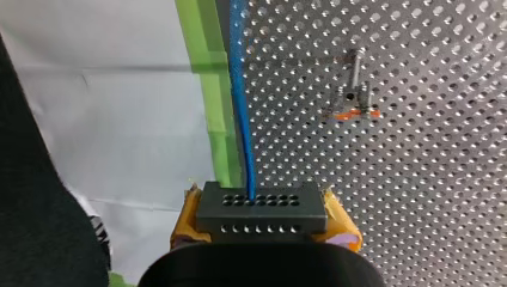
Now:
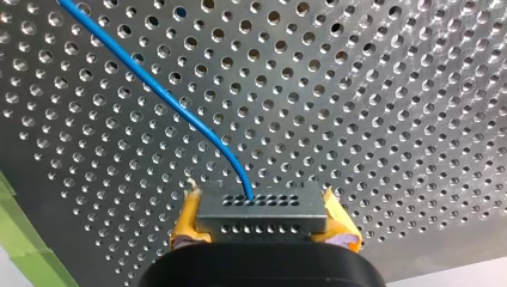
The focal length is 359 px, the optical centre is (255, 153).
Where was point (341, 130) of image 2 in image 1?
[445, 243]
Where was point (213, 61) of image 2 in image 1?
[382, 190]
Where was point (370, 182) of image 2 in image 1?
[454, 275]
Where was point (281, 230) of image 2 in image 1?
moved
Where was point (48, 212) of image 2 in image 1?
hidden
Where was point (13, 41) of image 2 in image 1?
[284, 156]
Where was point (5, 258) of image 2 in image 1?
hidden
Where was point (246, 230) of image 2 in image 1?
moved
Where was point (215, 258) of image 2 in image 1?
on the gripper
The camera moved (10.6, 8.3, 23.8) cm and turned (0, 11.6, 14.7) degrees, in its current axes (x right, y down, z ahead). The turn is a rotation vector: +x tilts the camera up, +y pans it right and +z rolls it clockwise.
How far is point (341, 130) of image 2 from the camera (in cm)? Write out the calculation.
Same point in image 1: (445, 243)
Lens distortion: small
Without the rotation = (445, 243) rotated by (0, -11.6, -14.7) degrees = (375, 197)
Shift in y = 197 - 130 = 67 px
Pixels from centre = 197 - 153 = 44 px
Depth = (focal length · move down - pixels from centre · move ahead) / shift = (359 · 8.3 - 44 · 23.8) / 67 = (2979.7 - 1047.2) / 67 = 1932.5 / 67 = 28.8 cm
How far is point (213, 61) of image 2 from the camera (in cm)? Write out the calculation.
Same point in image 1: (382, 190)
Lens distortion: small
Without the rotation = (382, 190) rotated by (0, -11.6, -14.7) degrees = (310, 165)
Shift in y = 165 - 61 = 104 px
Pixels from centre = 165 - 153 = 12 px
Depth = (focal length · move down - pixels from centre · move ahead) / shift = (359 · 8.3 - 12 · 23.8) / 104 = (2979.7 - 285.6) / 104 = 2694.1 / 104 = 25.9 cm
